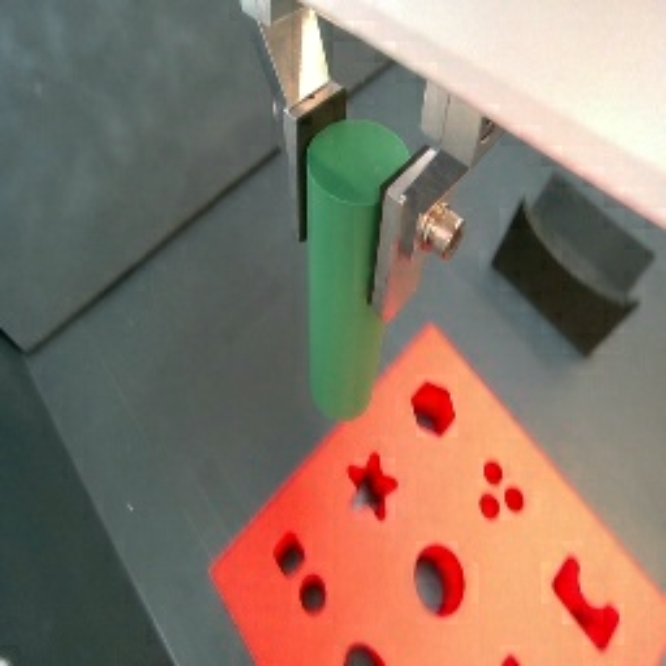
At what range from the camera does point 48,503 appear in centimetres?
29.0

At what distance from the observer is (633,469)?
357 mm

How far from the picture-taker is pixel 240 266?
1.388 ft

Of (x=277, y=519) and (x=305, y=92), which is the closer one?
(x=305, y=92)

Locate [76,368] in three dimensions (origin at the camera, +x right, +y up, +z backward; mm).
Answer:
(-231, -22, -376)

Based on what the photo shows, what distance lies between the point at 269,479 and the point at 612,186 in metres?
0.313

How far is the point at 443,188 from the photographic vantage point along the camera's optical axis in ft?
0.372

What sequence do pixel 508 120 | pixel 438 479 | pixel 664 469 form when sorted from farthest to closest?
pixel 664 469 > pixel 438 479 > pixel 508 120

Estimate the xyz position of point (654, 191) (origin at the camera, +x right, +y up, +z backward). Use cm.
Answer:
(5.1, 1.7, -6.2)

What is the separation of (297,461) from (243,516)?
56 mm

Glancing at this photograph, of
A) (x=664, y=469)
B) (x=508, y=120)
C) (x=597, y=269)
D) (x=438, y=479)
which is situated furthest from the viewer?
(x=597, y=269)

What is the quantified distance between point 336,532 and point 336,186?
0.699 ft

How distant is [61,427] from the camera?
35.4 cm

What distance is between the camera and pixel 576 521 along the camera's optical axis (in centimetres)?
29.2

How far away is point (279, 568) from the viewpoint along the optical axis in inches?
11.93

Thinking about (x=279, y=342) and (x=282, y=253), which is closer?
(x=279, y=342)

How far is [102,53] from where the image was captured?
0.374 meters

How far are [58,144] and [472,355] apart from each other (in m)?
0.411

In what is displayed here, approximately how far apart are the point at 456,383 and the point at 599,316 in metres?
0.152

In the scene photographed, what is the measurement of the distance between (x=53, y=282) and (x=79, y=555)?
0.644 ft

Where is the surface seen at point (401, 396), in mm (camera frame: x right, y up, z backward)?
(61, -36, -323)

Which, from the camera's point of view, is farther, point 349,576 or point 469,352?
point 469,352

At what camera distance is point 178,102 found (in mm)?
415
